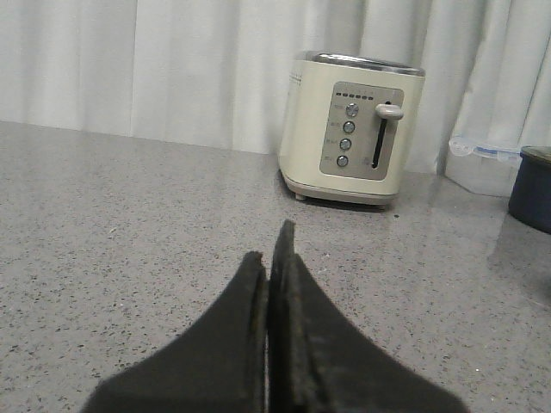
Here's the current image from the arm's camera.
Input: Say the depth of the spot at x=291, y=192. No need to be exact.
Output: Roughly 57 cm.
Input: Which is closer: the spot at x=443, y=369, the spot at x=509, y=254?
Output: The spot at x=443, y=369.
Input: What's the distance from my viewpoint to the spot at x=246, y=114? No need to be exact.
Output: Roughly 75 cm.
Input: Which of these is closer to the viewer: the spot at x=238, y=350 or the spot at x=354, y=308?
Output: The spot at x=238, y=350.
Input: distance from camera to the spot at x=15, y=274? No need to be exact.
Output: Roughly 30 cm.
